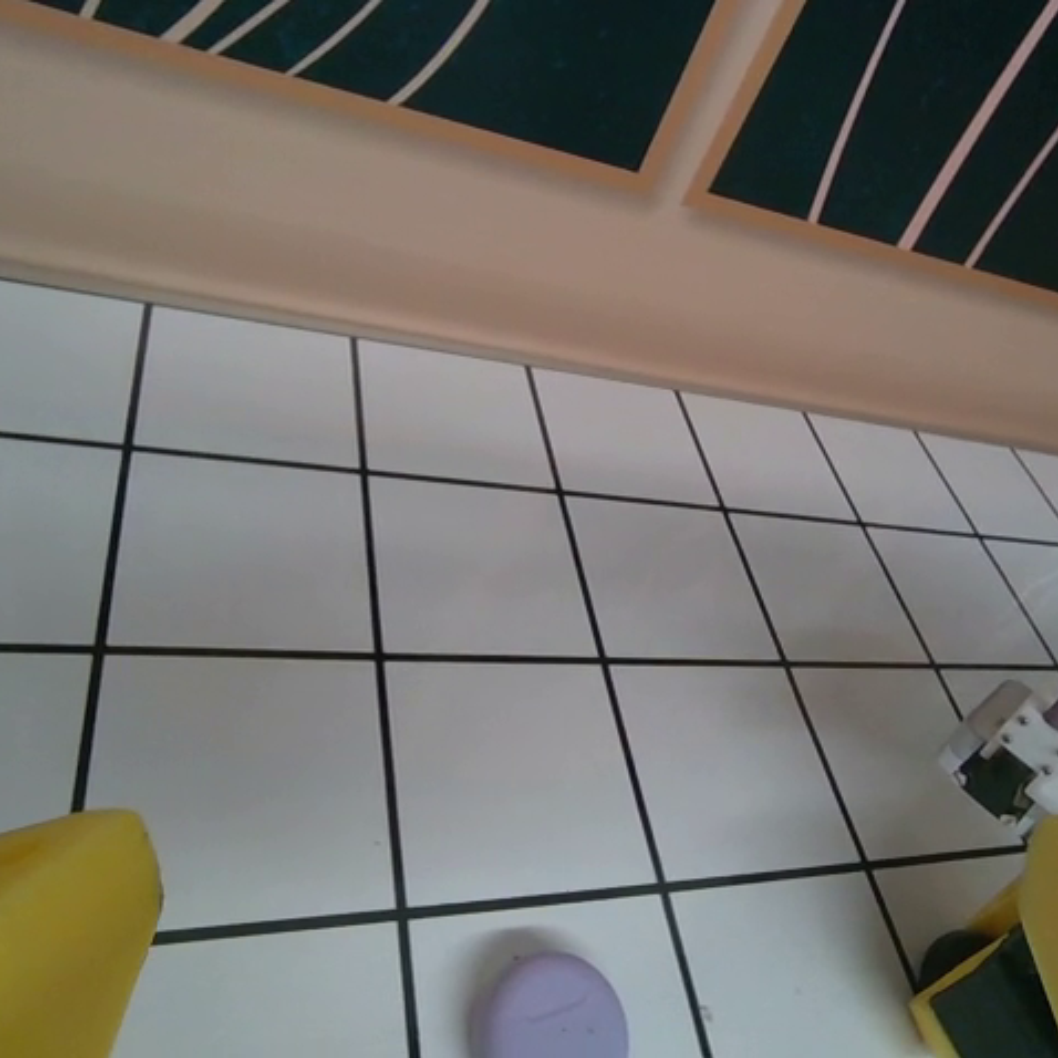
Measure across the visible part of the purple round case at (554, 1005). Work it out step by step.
Actual size ≈ 4.7 cm
Edges: (472, 1005), (620, 1005)
Size in the image = 620 - 472 = 148 px
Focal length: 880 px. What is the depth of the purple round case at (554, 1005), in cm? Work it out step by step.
Depth = focal length × actual size / size in the image = 880 × 4.7 / 148 = 27.9 cm
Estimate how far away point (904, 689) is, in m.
0.45
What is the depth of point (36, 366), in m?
0.38
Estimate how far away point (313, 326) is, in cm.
46.1
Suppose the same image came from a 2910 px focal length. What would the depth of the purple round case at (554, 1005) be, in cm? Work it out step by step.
Depth = focal length × actual size / size in the image = 2910 × 4.7 / 148 = 92.4 cm
